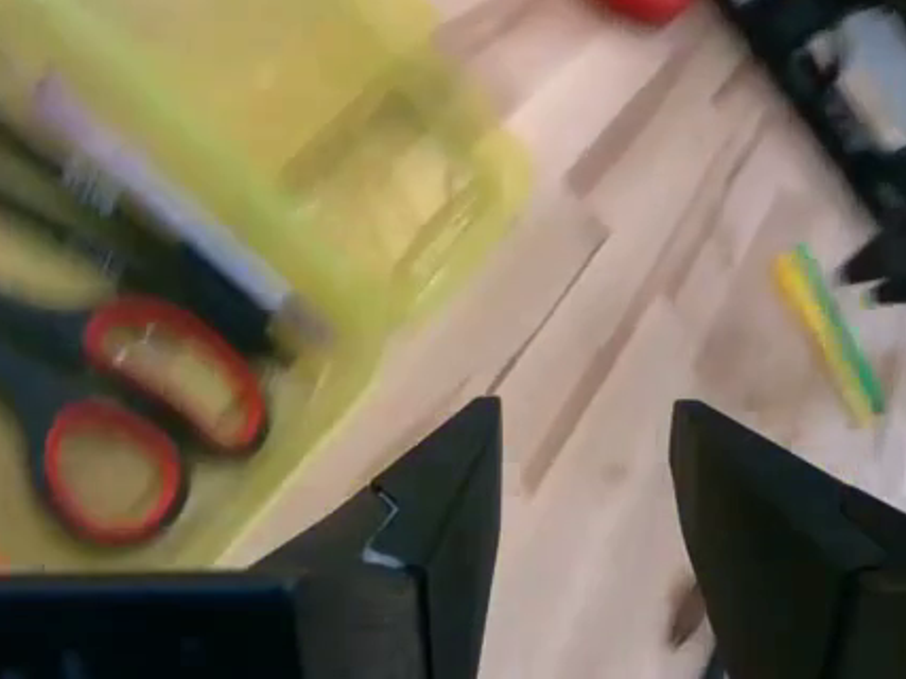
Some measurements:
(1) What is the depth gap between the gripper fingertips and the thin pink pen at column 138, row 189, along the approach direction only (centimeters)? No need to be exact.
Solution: About 13 centimeters
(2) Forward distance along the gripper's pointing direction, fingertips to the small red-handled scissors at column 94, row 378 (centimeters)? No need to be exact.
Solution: About 9 centimeters
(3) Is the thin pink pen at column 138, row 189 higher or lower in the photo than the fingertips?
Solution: Higher
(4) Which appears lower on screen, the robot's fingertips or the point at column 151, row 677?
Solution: The point at column 151, row 677
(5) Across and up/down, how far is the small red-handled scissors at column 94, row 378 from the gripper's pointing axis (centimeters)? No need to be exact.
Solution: Left: 14 centimeters and down: 4 centimeters
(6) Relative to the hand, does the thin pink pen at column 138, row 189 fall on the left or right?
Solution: Left
